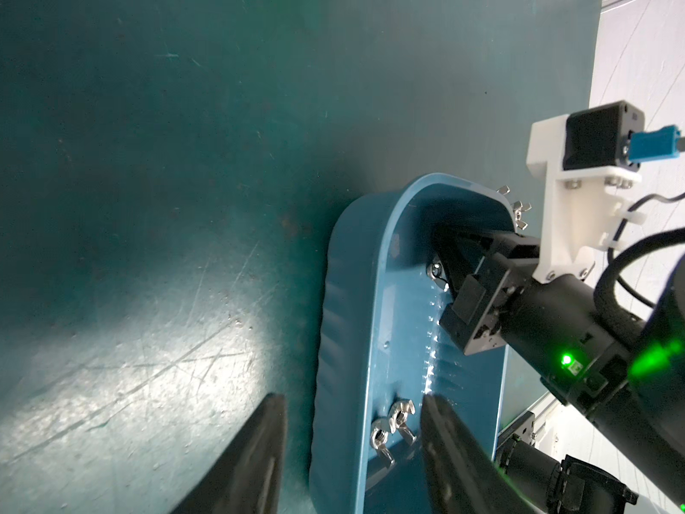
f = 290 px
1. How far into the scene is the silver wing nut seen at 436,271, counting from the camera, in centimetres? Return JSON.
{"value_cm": 25.8}
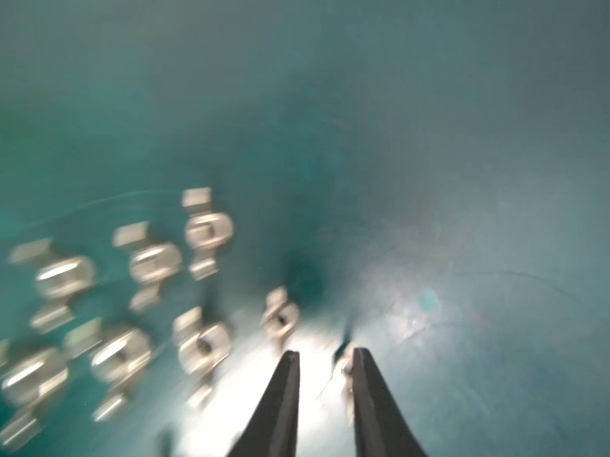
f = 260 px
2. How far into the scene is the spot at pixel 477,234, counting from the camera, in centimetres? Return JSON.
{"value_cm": 13.7}
